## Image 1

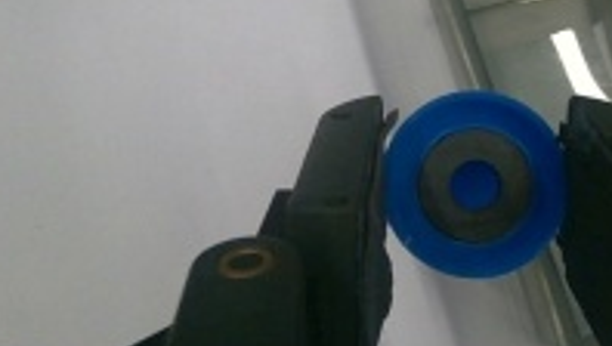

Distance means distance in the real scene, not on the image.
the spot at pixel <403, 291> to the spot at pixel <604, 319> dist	103 millimeters
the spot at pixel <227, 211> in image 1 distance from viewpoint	187 millimeters
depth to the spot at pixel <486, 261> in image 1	89 millimeters
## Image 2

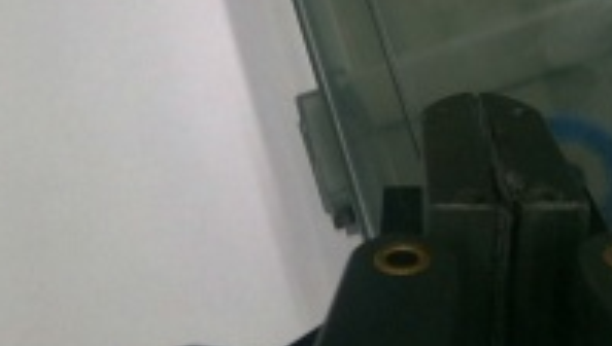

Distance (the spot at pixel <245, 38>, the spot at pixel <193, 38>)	13 millimeters
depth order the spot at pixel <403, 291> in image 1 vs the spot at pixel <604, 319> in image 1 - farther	The spot at pixel <403, 291> in image 1
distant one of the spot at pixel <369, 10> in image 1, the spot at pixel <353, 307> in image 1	The spot at pixel <369, 10> in image 1
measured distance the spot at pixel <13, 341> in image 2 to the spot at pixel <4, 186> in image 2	36 millimeters
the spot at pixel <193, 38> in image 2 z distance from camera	173 millimeters
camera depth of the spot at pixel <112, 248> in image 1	188 millimeters
